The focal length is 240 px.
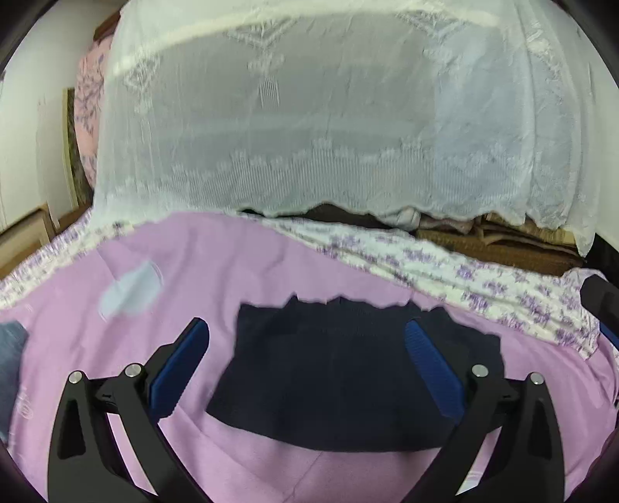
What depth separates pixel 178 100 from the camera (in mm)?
520

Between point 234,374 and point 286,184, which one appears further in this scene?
point 286,184

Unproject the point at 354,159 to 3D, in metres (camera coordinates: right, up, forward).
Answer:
(0.117, 0.233, 0.545)

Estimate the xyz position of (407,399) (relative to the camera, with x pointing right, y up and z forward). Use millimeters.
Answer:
(112, -160, 209)

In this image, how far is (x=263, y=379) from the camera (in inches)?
9.27

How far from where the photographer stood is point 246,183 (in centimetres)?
63.4

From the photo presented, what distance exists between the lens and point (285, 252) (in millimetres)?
477

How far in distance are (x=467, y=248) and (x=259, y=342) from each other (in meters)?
0.546

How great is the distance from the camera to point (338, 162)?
0.559m

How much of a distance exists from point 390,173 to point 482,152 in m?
0.245

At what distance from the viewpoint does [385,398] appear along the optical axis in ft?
0.703

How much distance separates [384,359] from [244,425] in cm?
17.9

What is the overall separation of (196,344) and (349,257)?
0.399 m

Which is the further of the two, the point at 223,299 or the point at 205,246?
the point at 205,246

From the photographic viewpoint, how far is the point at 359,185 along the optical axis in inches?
22.49

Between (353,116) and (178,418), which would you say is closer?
(178,418)

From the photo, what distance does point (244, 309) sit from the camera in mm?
328

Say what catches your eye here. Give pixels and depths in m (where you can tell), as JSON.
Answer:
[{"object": "white lace cover", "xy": [310, 124]}, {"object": "lilac bedspread", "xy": [217, 271], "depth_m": 0.412}]
